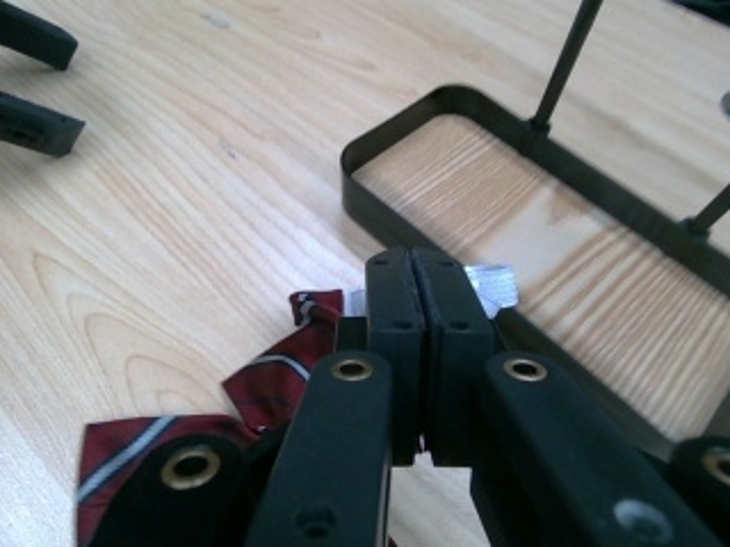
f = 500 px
Q: Point (717, 301) closer than point (459, 523)? True or false?
A: false
Q: Point (318, 137) closer than point (249, 317)? True or false?
A: false
Q: Point (65, 409) closer than point (302, 229)? True or false?
A: true
Q: From the camera, how far is point (268, 215)? Answer in a sentence.
A: Its depth is about 25.4 cm.
Q: Between point (65, 409) and point (459, 523), how far is it? Tell me briefly.
A: About 16.0 cm.
Q: Tell me the distance between point (249, 317) and point (302, 229). Tell me briefly.
A: approx 5.4 cm
